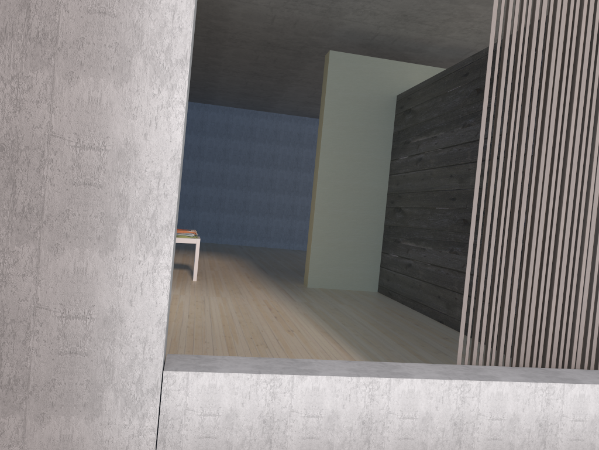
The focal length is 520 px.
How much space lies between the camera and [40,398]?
1.52m

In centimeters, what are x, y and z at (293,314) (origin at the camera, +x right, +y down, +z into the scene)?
(-5, 69, 398)

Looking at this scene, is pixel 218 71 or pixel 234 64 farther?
pixel 218 71

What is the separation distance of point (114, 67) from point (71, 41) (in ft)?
0.45

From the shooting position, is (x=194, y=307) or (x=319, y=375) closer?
(x=319, y=375)

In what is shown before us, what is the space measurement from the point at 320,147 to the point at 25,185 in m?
4.20

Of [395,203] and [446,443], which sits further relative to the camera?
[395,203]

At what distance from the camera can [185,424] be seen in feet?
5.30

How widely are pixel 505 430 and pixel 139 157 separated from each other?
155 cm

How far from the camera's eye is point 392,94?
562 cm

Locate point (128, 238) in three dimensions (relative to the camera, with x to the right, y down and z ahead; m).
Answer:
(-0.51, 0.04, 1.55)

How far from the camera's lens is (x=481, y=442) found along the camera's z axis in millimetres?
1817

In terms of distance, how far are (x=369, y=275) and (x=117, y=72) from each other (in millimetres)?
4444

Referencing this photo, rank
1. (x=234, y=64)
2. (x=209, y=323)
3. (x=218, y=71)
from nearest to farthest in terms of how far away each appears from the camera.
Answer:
(x=209, y=323) → (x=234, y=64) → (x=218, y=71)

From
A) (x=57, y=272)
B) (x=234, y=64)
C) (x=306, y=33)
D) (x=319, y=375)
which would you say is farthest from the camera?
(x=234, y=64)

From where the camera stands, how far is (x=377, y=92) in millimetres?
5584

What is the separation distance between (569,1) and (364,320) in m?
2.61

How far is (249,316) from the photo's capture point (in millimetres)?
3761

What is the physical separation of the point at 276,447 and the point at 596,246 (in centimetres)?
151

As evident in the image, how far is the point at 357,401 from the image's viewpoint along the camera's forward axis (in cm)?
172

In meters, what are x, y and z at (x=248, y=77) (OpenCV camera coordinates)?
(-0.77, -2.25, 7.92)

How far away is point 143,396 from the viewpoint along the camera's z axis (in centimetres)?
158

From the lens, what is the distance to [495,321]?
2.04 meters
